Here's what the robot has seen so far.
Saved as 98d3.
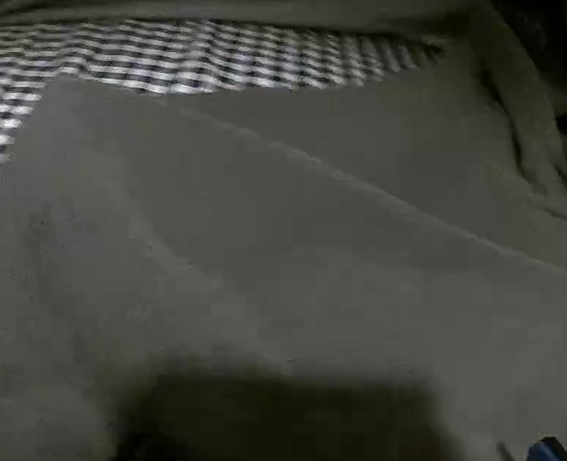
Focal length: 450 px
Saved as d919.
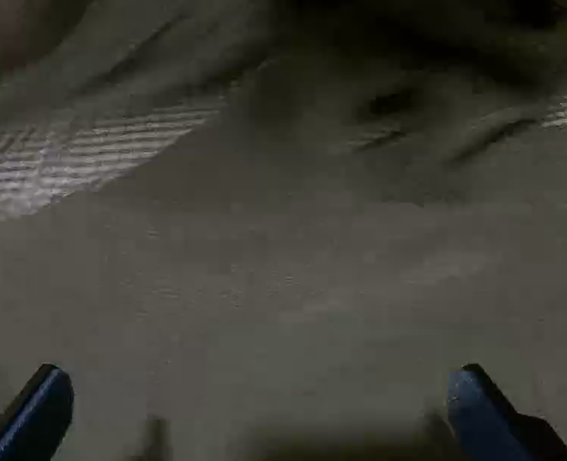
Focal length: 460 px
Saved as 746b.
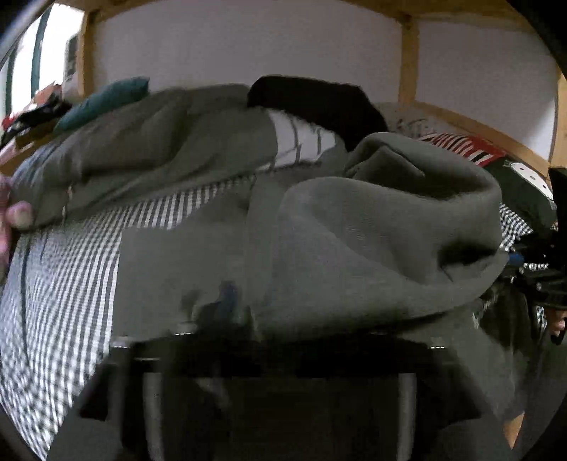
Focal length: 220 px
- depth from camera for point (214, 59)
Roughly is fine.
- ~76 cm
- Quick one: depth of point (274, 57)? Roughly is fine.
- ~82 cm
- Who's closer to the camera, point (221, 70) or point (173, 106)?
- point (173, 106)
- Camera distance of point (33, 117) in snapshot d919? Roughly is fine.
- ~32 cm
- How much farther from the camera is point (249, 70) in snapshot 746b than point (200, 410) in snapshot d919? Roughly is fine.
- 70 cm
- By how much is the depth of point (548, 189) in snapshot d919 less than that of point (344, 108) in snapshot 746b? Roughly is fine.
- 28 cm
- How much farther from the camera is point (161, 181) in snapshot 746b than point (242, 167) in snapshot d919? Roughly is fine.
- 10 cm
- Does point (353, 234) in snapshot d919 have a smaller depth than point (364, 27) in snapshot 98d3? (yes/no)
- yes
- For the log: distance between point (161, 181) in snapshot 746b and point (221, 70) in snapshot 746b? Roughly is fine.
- ~86 cm
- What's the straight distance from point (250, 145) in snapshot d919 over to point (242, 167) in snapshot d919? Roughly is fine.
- ~2 cm
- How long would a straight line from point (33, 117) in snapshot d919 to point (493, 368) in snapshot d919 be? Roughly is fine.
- ~35 cm
